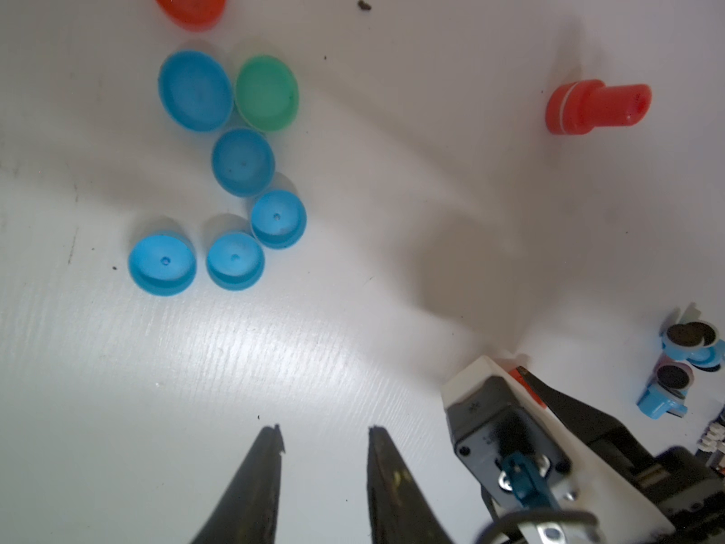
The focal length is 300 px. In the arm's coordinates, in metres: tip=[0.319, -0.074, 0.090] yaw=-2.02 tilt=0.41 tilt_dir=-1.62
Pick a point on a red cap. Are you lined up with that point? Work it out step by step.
Red cap: at (587, 104)
Going straight down, the gripper lands at: (272, 327)
Error right in the image: about 0.170 m
Error up in the image: about 0.105 m
Image right, in the arm's axes = (cos(yaw), sin(yaw)) = (cos(-2.02), sin(-2.02)) = (-0.434, -0.901)
Image up, in the arm's axes = (-sin(yaw), cos(yaw)) = (0.901, -0.434)
Move = error right * image right + error up * image up = 0.170 * (-0.434, -0.901) + 0.105 * (0.901, -0.434) = (0.021, -0.199) m
Goal = tip + move = (0.319, -0.074) + (0.021, -0.199) = (0.340, -0.273) m
Length of the move = sqrt(0.021^2 + (-0.199)^2) = 0.200 m
Lined up (within 0.02 m)? 0.200 >= 0.02, so no
